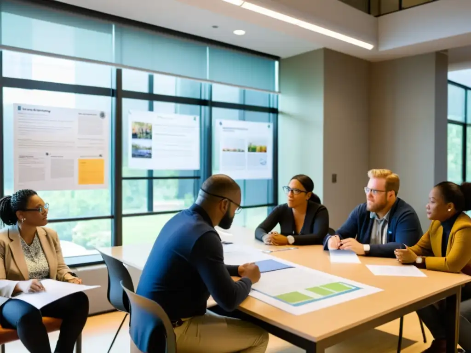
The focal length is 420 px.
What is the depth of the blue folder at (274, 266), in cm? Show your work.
Edges: (260, 272), (294, 266)
Physical size across the view ≈ 19.6 cm
Size in the image = sqrt((294 - 260)^2 + (272 - 266)^2) = 35 px
Distance = focal length * physical size / size in the image = 420 * 19.6 / 35 = 235.2 cm
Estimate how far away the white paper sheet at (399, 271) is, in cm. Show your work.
Edges: (369, 269), (421, 271)
Physical size across the view ≈ 29.2 cm
Size in the image = sqrt((421 - 369)^2 + (271 - 269)^2) = 52 px
Distance = focal length * physical size / size in the image = 420 * 29.2 / 52 = 235.8 cm
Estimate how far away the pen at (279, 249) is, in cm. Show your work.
Edges: (263, 252), (297, 247)
Physical size across the view ≈ 24.5 cm
Size in the image = sqrt((297 - 263)^2 + (252 - 247)^2) = 34 px
Distance = focal length * physical size / size in the image = 420 * 24.5 / 34 = 302.6 cm
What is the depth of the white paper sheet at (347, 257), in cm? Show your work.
Edges: (329, 256), (358, 257)
Physical size across the view ≈ 18.2 cm
Size in the image = sqrt((358 - 329)^2 + (257 - 256)^2) = 29 px
Distance = focal length * physical size / size in the image = 420 * 18.2 / 29 = 263.6 cm
